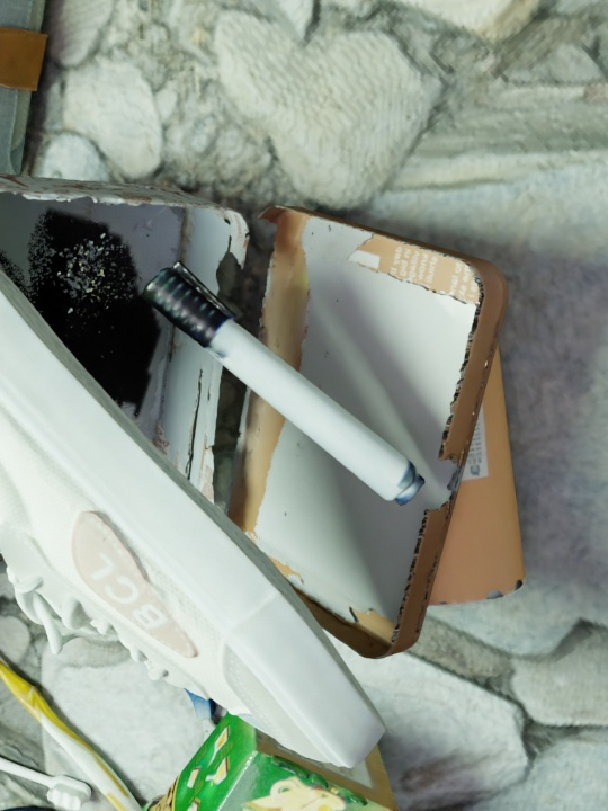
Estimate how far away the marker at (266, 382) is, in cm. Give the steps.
Opposite edges: (155, 276), (413, 498)
Physical size across the view ≈ 13.0 cm
Size in pixels = √((413 − 155)² + (498 − 276)²) = 340 px
Focal length ≈ 1030 px
Depth = focal length × physical size ÷ size in pixels = 1030 × 13.0 ÷ 340 = 39.4 cm
